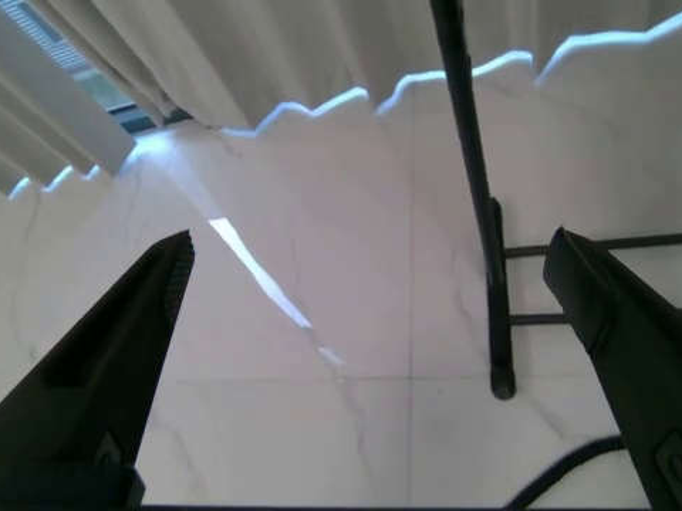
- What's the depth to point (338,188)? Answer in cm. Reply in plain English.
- Along the camera's viewing axis, point (338,188) is 117.3 centimetres out.
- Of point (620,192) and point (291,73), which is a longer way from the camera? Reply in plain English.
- Out of point (620,192) and point (291,73), the one further from the camera is point (291,73).
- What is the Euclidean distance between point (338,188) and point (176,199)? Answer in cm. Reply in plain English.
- The direct distance between point (338,188) and point (176,199) works out to 51.6 centimetres.
